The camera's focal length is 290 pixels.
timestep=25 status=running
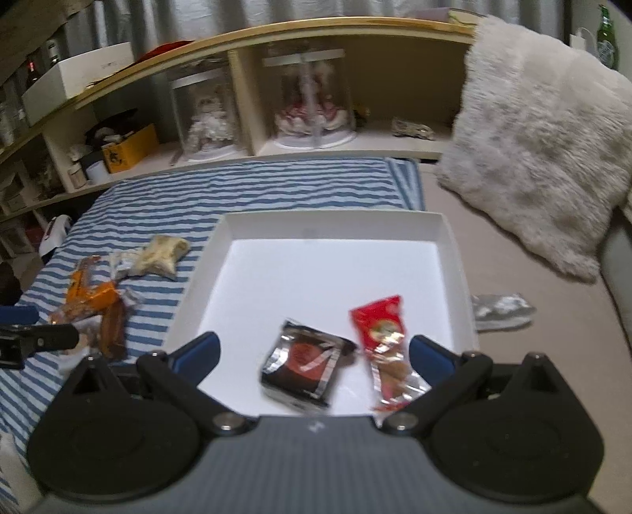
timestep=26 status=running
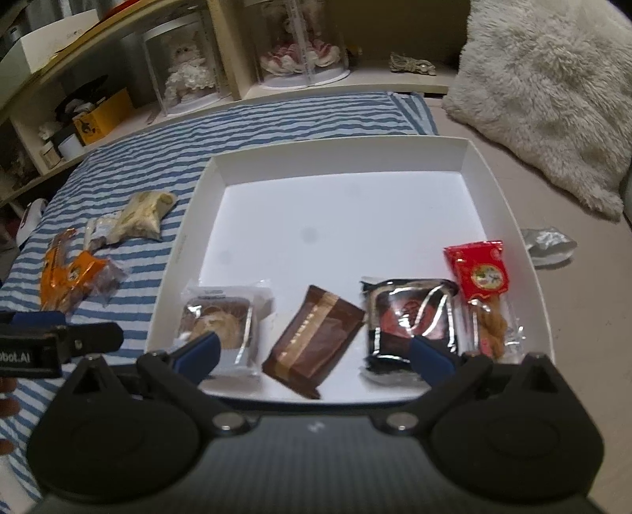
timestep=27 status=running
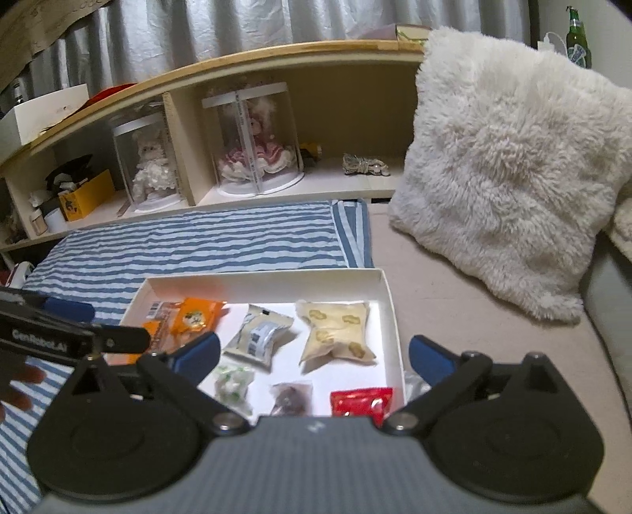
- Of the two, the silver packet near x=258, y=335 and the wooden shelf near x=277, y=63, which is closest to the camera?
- The silver packet.
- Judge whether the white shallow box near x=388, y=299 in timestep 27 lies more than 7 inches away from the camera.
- Yep.
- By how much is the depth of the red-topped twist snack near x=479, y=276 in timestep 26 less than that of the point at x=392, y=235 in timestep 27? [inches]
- 10.2 inches.
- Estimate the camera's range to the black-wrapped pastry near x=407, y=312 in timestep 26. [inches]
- Around 8.6 inches.
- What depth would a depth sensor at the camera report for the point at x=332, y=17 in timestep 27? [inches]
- Around 21.9 inches.
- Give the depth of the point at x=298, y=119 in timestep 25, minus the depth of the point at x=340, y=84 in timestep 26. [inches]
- 3.8 inches.
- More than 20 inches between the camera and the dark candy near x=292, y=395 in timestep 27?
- Nope.
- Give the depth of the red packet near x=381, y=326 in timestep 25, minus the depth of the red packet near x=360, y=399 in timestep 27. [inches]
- 2.0 inches.
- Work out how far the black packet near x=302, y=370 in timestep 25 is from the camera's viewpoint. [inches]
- Around 10.7 inches.
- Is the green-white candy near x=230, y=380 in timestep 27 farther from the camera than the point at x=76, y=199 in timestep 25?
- Nope.
